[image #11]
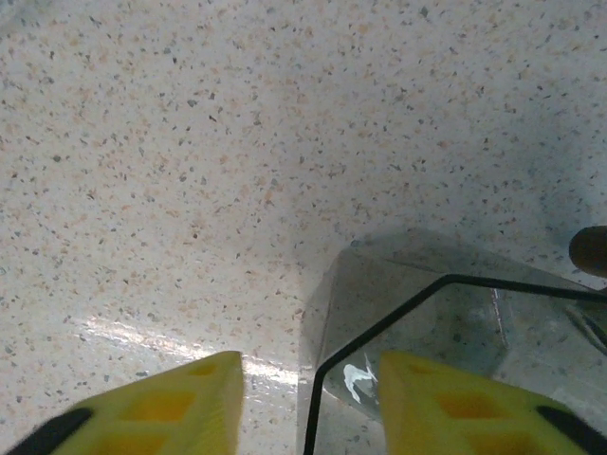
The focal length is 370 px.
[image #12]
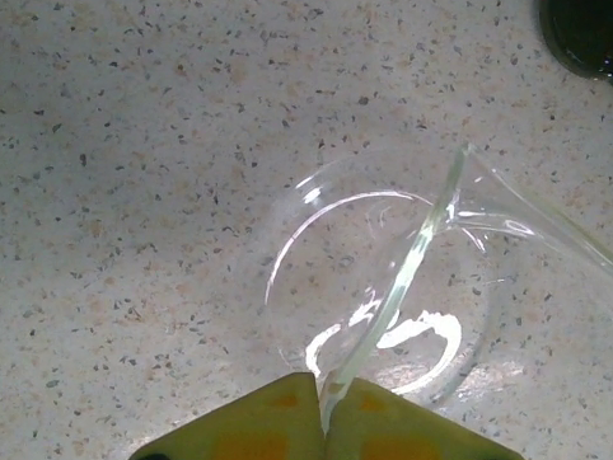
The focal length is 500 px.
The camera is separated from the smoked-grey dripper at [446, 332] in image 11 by 17 centimetres.
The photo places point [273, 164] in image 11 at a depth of 17 centimetres.
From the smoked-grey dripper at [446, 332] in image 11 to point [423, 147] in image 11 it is 8 centimetres.
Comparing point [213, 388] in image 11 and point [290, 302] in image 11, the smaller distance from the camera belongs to point [213, 388] in image 11.
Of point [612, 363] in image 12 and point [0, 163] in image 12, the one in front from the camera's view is point [0, 163] in image 12.
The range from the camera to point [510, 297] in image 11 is 16 centimetres.
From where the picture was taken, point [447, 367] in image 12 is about 20 centimetres away.
